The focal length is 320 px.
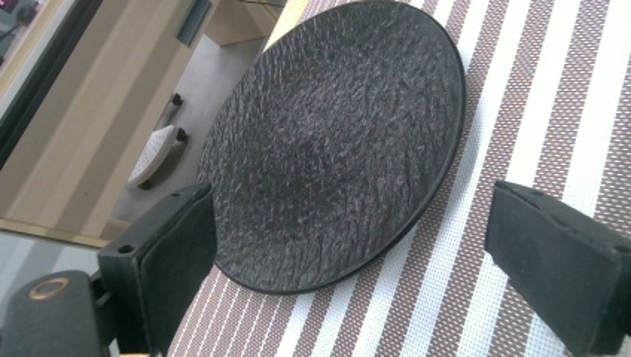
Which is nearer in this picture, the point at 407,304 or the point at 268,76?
the point at 407,304

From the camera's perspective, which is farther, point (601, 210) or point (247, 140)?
point (247, 140)

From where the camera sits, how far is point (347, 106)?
218mm

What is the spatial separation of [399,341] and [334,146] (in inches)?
4.63

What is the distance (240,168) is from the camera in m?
0.251

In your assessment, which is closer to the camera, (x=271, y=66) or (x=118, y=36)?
(x=271, y=66)

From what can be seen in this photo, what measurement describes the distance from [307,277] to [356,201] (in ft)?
0.161

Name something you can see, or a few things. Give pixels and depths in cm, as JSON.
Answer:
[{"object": "dark textured round plate", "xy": [335, 140], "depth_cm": 21.2}, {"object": "striped placemat", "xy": [476, 246], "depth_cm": 14.7}]

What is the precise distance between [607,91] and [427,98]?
0.075 meters

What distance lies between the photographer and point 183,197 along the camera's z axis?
0.283ft

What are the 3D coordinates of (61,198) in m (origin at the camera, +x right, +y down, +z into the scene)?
(-0.808, 0.066, 1.017)

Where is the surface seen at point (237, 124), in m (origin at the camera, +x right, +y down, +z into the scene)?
(-0.066, -0.045, 0.271)

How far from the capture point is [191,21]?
1.235 m

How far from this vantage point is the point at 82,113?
3.356ft

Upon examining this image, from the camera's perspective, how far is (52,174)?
0.990 meters

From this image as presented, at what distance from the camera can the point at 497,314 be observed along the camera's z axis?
0.434 feet

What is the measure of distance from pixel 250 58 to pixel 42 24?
2.825 feet

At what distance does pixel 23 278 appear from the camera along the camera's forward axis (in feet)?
3.122
